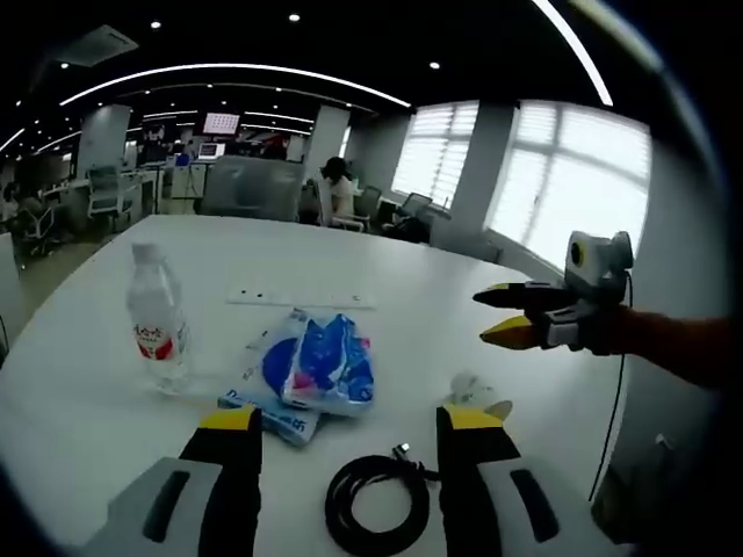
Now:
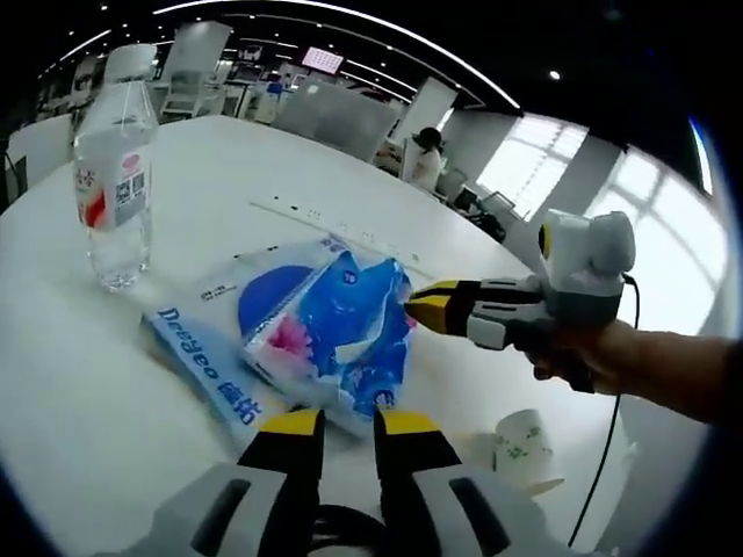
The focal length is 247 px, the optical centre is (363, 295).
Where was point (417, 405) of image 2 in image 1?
[392, 391]
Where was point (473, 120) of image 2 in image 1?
[371, 132]
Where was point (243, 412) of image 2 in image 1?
[297, 426]
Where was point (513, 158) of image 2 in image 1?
[418, 154]
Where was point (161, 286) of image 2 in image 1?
[208, 380]
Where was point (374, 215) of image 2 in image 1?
[317, 276]
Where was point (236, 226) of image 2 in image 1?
[232, 323]
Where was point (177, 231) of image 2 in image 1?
[193, 340]
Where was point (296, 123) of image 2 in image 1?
[220, 202]
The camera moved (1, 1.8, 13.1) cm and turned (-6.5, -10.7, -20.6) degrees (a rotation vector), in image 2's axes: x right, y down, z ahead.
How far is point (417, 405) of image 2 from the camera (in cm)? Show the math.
Match in image 1: (392, 391)
Lens distortion: too large to triangulate
Depth ≈ 18.8 cm
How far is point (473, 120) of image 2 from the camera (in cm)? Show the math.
Match in image 1: (371, 132)
Lens distortion: too large to triangulate
Depth ≈ 380.2 cm
